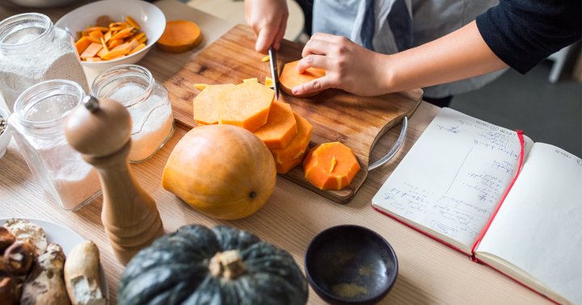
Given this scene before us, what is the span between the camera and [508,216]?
83 centimetres

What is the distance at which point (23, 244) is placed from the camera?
673 mm

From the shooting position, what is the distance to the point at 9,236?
27.2 inches

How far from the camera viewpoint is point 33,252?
0.69 m

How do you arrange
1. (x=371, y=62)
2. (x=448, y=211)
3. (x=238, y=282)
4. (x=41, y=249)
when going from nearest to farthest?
1. (x=238, y=282)
2. (x=41, y=249)
3. (x=448, y=211)
4. (x=371, y=62)

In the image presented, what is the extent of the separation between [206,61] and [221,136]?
0.46 metres

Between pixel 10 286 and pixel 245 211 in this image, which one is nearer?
pixel 10 286

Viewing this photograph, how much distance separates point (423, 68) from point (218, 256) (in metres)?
0.68

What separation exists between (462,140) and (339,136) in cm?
26

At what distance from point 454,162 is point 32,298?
0.77 meters

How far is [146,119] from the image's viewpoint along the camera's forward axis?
0.93m

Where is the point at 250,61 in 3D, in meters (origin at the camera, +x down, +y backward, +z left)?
(-0.23, -1.20, 0.10)

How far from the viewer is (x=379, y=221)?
2.88ft

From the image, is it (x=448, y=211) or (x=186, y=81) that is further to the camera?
(x=186, y=81)

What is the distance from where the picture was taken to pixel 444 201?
89 centimetres

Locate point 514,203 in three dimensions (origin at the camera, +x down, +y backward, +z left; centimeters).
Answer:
(9, -85, -40)

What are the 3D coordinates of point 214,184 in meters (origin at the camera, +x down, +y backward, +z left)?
(0.05, -0.78, 0.12)

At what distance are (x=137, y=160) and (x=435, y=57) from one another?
671 millimetres

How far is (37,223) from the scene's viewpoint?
0.77 meters

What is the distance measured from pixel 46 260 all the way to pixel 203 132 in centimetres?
31

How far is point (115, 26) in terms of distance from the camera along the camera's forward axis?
49.9 inches

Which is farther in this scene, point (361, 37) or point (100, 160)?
point (361, 37)

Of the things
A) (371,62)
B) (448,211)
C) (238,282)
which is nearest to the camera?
(238,282)
